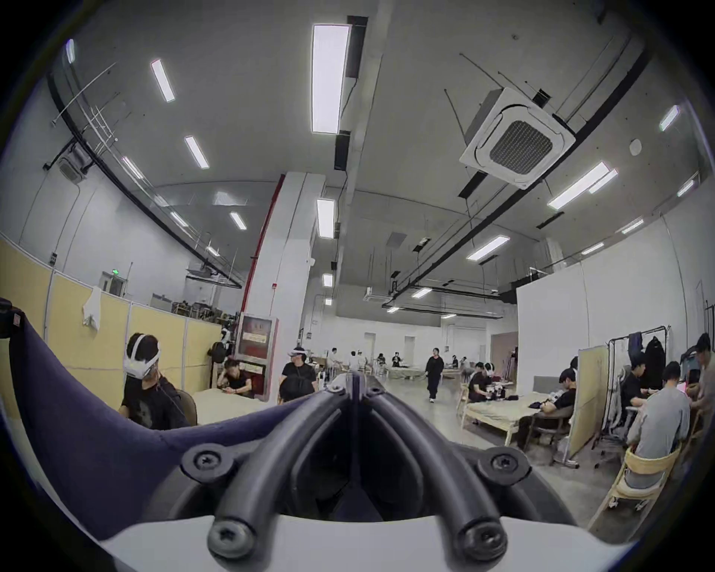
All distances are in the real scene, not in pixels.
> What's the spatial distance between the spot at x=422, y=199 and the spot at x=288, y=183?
3.45 meters
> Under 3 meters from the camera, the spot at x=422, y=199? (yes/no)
No
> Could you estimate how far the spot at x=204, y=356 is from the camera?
2.55 meters
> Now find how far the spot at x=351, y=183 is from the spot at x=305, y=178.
1.69 meters
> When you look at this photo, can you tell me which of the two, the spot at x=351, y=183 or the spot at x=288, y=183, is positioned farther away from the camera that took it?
The spot at x=288, y=183
